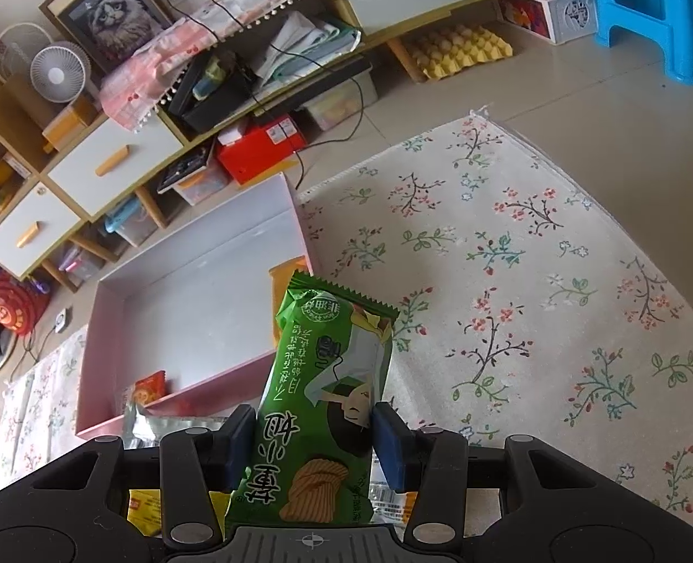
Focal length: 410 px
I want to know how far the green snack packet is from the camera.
about 11.8 centimetres
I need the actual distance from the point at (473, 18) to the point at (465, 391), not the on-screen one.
about 135.9 centimetres
